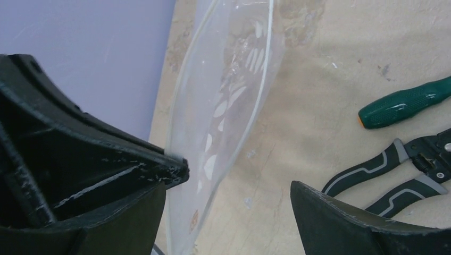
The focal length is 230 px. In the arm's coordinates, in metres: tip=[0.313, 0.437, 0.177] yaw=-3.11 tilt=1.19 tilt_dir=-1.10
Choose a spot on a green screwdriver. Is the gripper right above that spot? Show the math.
Green screwdriver: at (398, 106)
Where the gripper would land: (331, 187)
Error right in the image ≈ 0.079 m
Error up in the image ≈ 0.068 m
Image right, in the arm's axes = (cos(yaw), sin(yaw)) = (cos(-3.11), sin(-3.11)) = (-1.000, -0.032)
Image up, in the arm's axes = (-sin(yaw), cos(yaw)) = (0.032, -1.000)
Move = error right * image right + error up * image up = 0.079 * (-1.000, -0.032) + 0.068 * (0.032, -1.000) = (-0.077, -0.071) m
Target = tip + move = (0.313, 0.437) + (-0.077, -0.071) = (0.236, 0.366) m
Distance to move = sqrt((-0.077)^2 + (-0.071)^2) = 0.105 m
Lined up (within 0.02 m)? 0.105 >= 0.02, so no
